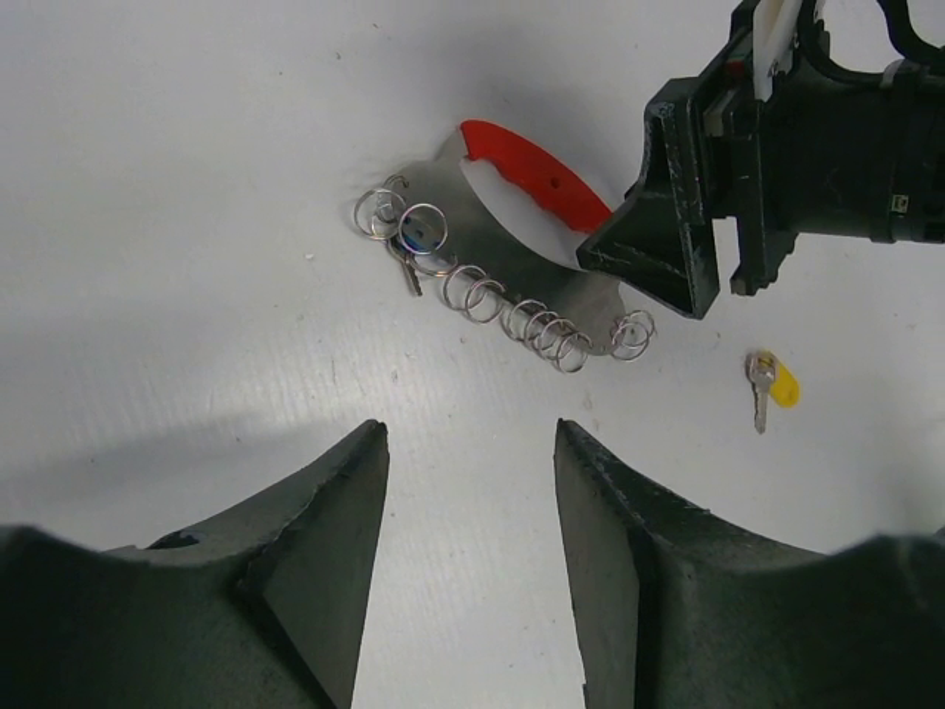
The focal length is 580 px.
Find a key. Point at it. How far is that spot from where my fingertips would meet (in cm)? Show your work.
Where the fingertips would meet: pixel (473, 430), depth ≈ 14.9 cm
Key: pixel (762, 370), depth ≈ 38.0 cm
Ahead = object depth − fingertip depth = 38.0 − 14.9 = 23.1 cm
Right of the fingertips ≈ 19.1 cm
Down from the fingertips ≈ -1.2 cm
Total distance = √(ahead² + right² + down²) = √(23.1² + 19.1² + (-1.2)²) = 30.0 cm
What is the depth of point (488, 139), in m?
0.298
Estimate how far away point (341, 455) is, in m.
0.114
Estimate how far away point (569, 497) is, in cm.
12.4
